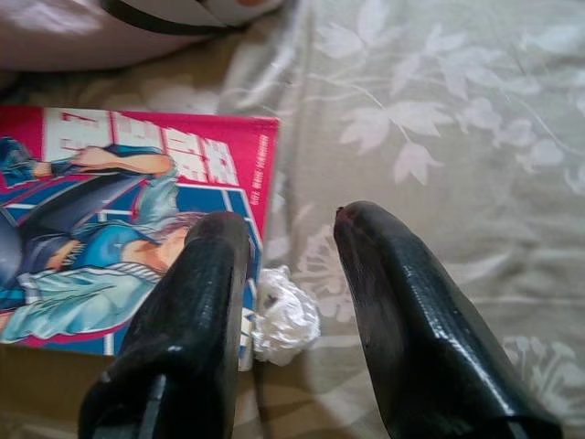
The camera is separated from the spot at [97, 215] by 8.2 inches.
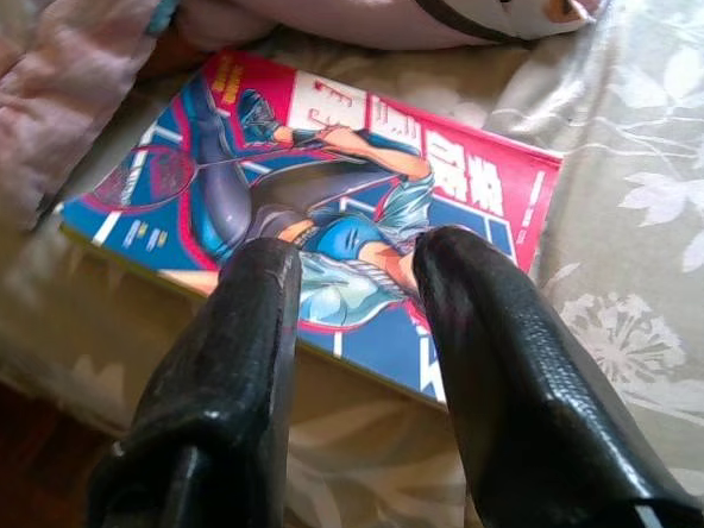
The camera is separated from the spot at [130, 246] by 8.6 inches.
